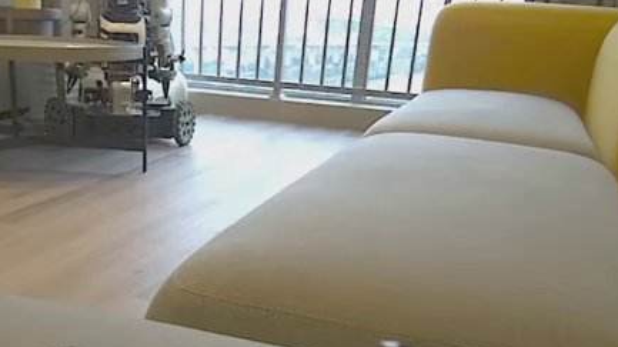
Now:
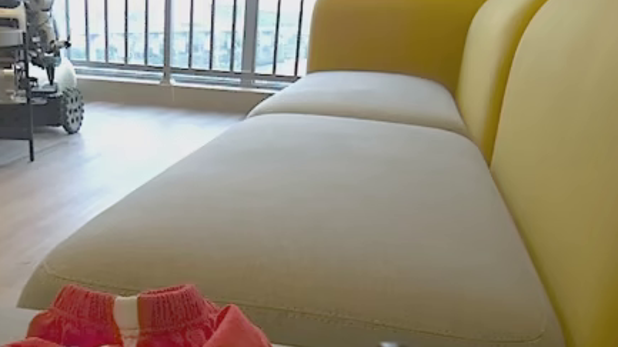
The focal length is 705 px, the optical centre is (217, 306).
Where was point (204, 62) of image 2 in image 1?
[316, 77]
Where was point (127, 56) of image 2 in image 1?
[239, 70]
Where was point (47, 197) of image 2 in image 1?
[159, 208]
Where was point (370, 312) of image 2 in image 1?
[509, 345]
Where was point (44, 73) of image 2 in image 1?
[160, 86]
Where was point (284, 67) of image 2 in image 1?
[397, 84]
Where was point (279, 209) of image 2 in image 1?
[407, 232]
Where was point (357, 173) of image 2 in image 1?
[486, 198]
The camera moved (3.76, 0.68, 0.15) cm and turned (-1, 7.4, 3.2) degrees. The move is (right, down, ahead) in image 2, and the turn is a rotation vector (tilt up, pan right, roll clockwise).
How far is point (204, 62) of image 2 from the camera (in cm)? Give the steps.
In image 1: (316, 77)
Lens distortion: small
Without the rotation = (316, 77) rotated by (1, -7.4, -3.2) degrees = (211, 63)
Parallax in x = 211 - 204 = 7 px, too small to triangulate
Depth by eye ≈ 413.2 cm
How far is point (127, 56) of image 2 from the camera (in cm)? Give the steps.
In image 1: (239, 70)
Lens distortion: small
Without the rotation = (239, 70) rotated by (1, -7.4, -3.2) degrees = (134, 57)
Parallax in x = 134 - 127 = 7 px, too small to triangulate
Depth by eye ≈ 423.7 cm
